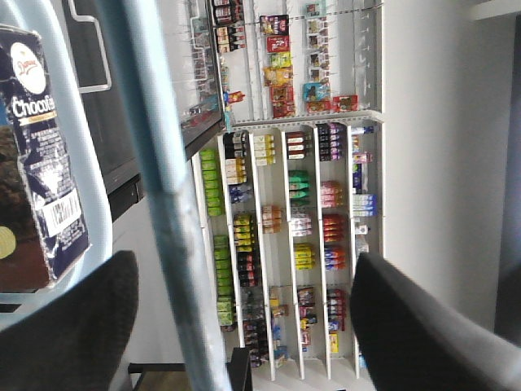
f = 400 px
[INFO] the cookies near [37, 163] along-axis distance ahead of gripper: 8.2 cm
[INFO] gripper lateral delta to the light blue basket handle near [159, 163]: left by 1.8 cm
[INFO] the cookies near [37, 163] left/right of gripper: left
